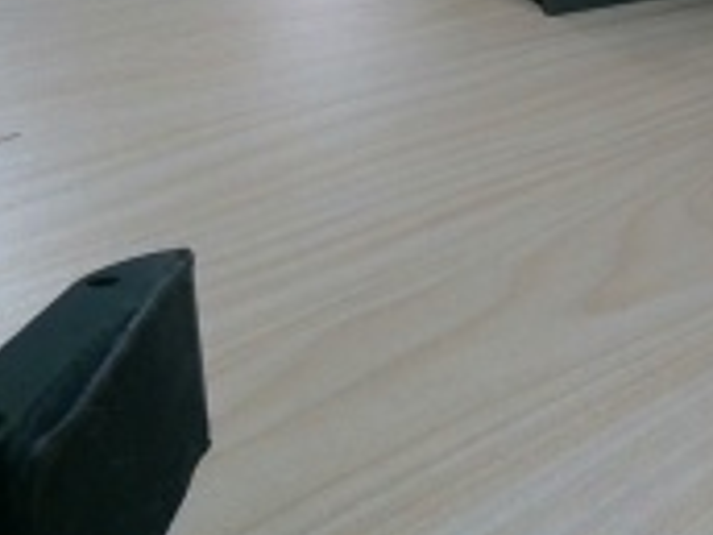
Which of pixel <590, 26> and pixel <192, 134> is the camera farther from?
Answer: pixel <590, 26>
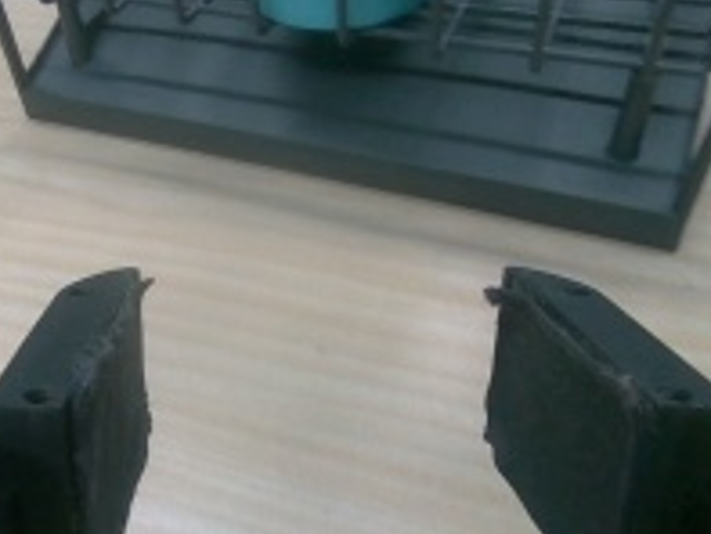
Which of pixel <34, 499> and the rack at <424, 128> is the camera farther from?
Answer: rack at <424, 128>
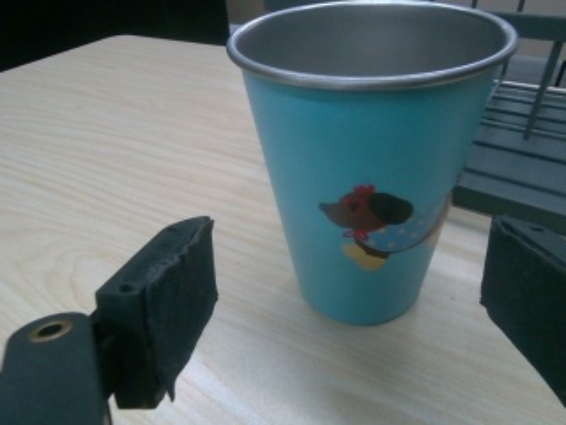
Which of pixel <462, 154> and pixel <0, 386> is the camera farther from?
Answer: pixel <462, 154>
